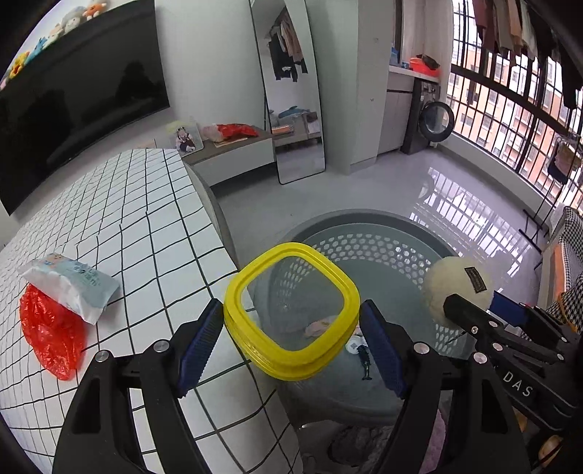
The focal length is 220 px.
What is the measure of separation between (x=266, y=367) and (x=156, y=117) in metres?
1.475

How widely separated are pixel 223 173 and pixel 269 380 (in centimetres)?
134.1

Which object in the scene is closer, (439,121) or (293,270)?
(293,270)

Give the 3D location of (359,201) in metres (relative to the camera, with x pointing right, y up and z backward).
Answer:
(0.455, 0.291, -1.444)

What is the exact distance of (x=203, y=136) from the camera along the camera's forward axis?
1.261 meters

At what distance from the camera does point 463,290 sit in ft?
0.418

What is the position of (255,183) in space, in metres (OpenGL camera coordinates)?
(-0.267, 0.448, -1.598)

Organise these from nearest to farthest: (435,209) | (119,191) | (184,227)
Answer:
(184,227) < (119,191) < (435,209)

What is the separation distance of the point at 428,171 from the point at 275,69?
5.294ft

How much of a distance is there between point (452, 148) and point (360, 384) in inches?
112.57

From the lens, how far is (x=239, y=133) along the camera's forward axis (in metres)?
1.278

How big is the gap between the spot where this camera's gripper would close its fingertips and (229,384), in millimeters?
81

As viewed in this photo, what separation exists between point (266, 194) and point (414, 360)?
1.504 metres

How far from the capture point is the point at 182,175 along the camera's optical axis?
0.334 meters

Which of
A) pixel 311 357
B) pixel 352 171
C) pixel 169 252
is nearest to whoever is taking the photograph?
pixel 311 357

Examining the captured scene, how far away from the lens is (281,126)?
1.364 metres

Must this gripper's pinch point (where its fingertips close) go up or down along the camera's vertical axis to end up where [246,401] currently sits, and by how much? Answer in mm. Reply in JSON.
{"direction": "down", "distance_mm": 78}

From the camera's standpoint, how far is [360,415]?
131 mm

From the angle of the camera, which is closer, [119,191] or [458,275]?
[458,275]

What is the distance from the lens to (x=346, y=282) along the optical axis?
11.6cm

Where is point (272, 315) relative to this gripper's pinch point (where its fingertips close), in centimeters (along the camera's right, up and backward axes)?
(-1.9, -3.6, -8.2)

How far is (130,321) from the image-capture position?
164 millimetres

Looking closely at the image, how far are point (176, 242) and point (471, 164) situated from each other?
3003 mm

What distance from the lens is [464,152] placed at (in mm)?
1912

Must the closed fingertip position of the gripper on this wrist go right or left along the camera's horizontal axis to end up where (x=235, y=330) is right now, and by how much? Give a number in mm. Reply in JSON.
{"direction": "left", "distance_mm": 27}

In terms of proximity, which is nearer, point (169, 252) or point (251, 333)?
point (251, 333)

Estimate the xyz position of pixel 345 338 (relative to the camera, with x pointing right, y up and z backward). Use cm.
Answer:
(2.6, -4.5, -9.9)
